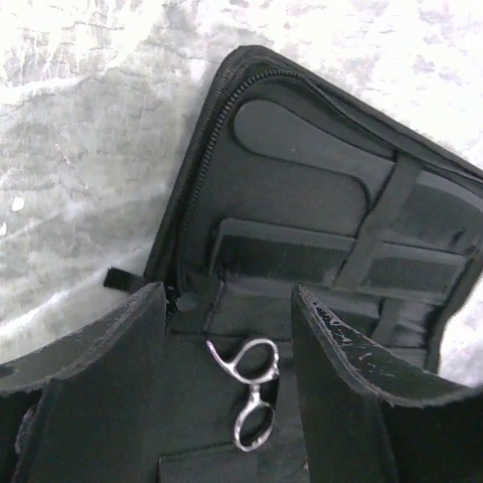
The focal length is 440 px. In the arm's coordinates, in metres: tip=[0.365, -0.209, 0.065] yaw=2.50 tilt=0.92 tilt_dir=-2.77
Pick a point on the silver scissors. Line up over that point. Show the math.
Silver scissors: pixel (257, 403)
Where the gripper would land: (180, 275)
Offset right in the image ~ 0.041 m
Offset up in the image ~ -0.068 m
Image right, in the arm's axes = (cos(yaw), sin(yaw)) = (cos(2.50), sin(2.50)) = (-0.801, 0.598)
Image up, in the arm's axes = (-sin(yaw), cos(yaw)) = (-0.598, -0.801)
Move = offset right * image right + offset up * image up = 0.041 * (-0.801, 0.598) + (-0.068) * (-0.598, -0.801) = (0.008, 0.079) m
New position = tip + move = (0.365, -0.209) + (0.008, 0.079) = (0.373, -0.130) m
Distance to move = sqrt(0.008**2 + 0.079**2) = 0.079 m
Lined up to begin with (within 0.02 m)? 0.079 >= 0.02, so no
